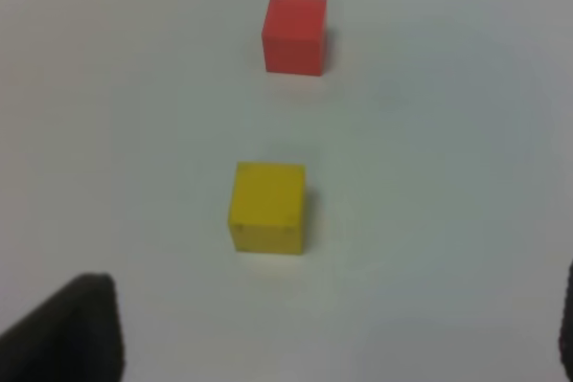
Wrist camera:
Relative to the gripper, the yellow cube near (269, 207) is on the left.
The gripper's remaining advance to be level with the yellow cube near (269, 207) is 8.7 in.
